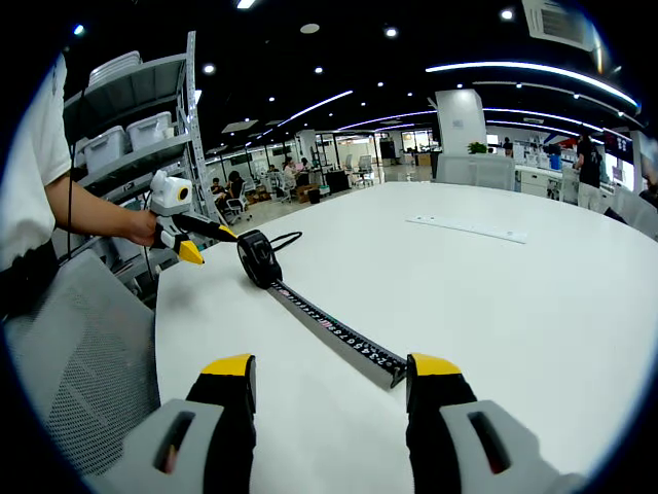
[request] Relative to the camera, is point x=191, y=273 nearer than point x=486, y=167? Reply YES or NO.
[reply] YES.
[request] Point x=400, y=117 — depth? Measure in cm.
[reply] Maybe 486 centimeters.
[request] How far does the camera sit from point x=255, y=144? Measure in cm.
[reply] Roughly 520 centimeters.
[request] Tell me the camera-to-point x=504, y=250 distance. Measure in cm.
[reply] 30 centimeters from the camera.
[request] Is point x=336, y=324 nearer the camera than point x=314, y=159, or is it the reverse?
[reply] Looks like point x=336, y=324.
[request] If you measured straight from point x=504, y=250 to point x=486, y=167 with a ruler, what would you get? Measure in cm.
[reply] Around 76 centimeters, point to point.
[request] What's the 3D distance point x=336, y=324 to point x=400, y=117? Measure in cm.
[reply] Around 627 centimeters.
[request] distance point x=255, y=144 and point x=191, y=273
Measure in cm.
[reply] ~594 centimeters
